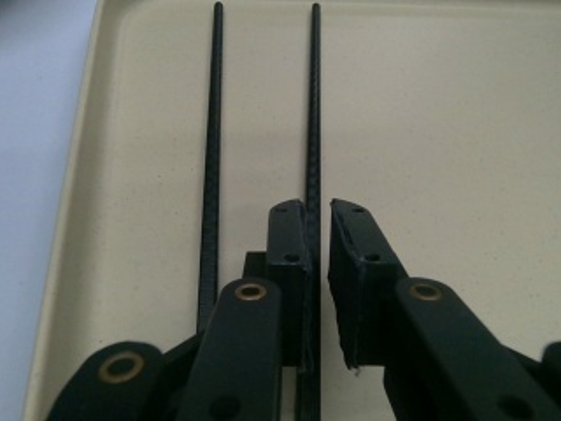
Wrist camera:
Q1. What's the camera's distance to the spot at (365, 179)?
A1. Roughly 139 mm from the viewpoint.

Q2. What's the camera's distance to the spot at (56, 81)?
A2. Roughly 151 mm from the viewpoint.

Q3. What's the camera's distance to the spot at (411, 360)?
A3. Roughly 61 mm from the viewpoint.

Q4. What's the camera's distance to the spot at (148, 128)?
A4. Roughly 139 mm from the viewpoint.

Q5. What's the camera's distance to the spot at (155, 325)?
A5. Roughly 100 mm from the viewpoint.

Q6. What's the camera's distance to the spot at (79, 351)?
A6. Roughly 94 mm from the viewpoint.

